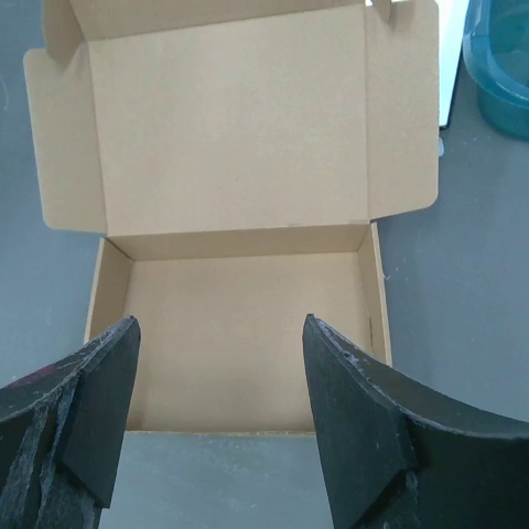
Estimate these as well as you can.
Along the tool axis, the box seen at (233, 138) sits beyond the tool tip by 0.260 m.
